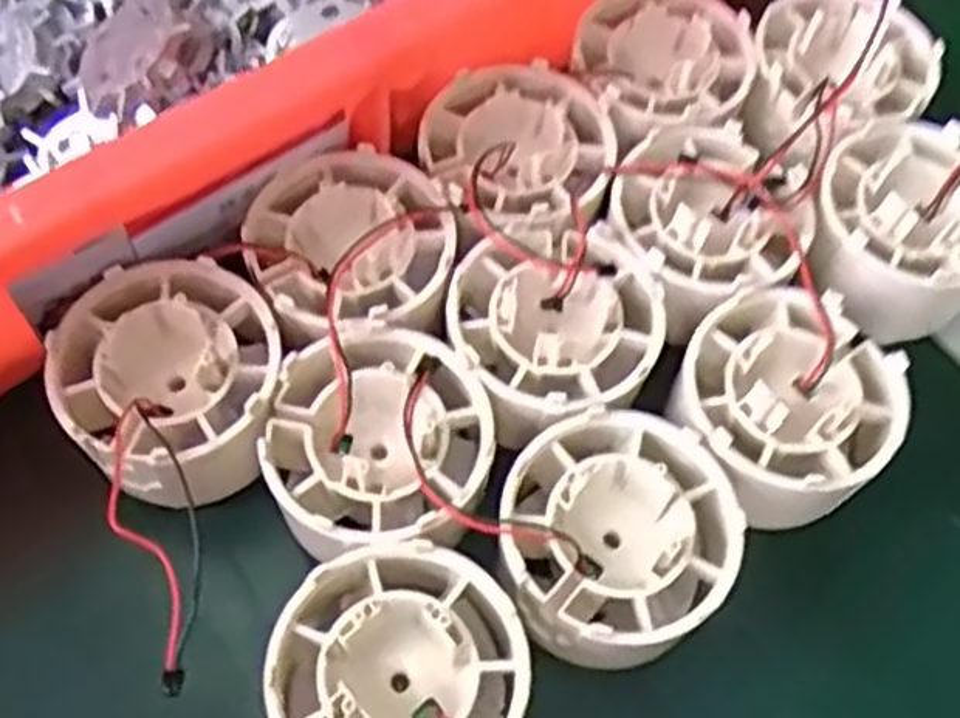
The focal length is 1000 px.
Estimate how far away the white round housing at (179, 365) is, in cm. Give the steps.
Opposite edges: (163, 259), (163, 507)
Physical size ≈ 5.8 cm
Apparent size = 507 − 259 = 248 px
Distance = focal length × physical size ÷ apparent size = 1000 × 5.8 ÷ 248 = 23.4 cm
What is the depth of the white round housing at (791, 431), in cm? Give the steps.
Opposite edges: (723, 302), (863, 487)
Physical size ≈ 5.7 cm
Apparent size = √((863 − 723)² + (487 − 302)²) = 232 px
Distance = focal length × physical size ÷ apparent size = 1000 × 5.7 ÷ 232 = 24.6 cm
